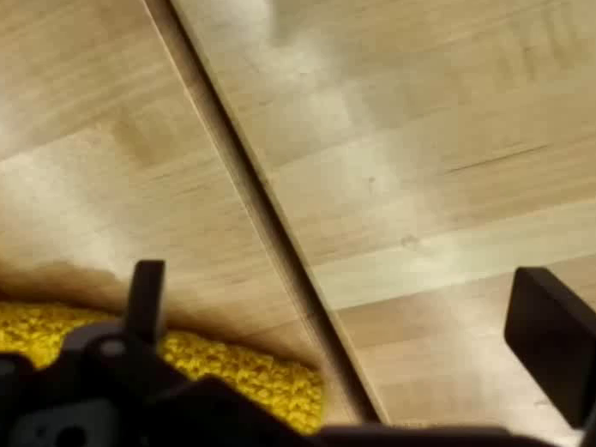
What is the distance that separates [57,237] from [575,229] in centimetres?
22.7

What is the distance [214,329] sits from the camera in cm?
31.4

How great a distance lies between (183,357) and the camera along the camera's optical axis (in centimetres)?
30.0

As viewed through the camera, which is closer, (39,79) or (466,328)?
(39,79)

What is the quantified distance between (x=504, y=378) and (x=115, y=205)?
0.200m

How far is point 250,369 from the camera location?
0.302m

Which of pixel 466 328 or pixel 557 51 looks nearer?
pixel 557 51

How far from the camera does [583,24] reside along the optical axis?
222 mm

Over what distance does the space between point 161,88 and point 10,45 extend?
0.065 meters

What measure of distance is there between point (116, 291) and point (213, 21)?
146 millimetres

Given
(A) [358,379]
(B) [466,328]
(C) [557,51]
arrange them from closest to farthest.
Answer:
(C) [557,51] < (B) [466,328] < (A) [358,379]

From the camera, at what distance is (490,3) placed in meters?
0.221

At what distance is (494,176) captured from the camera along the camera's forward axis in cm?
25.4

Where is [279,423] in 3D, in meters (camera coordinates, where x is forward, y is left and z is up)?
(0.090, 0.003, -0.029)

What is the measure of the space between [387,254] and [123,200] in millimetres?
120

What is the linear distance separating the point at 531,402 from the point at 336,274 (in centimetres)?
11.6

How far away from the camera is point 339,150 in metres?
0.255

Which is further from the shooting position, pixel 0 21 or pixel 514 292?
pixel 0 21

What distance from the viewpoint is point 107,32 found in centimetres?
23.8

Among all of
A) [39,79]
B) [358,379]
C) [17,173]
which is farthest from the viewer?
[358,379]

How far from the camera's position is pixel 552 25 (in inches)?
8.78

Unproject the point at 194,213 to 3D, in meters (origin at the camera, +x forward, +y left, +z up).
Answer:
(0.279, 0.047, 0.005)

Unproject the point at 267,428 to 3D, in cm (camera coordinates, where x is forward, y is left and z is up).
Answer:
(8.8, 0.4, -2.9)
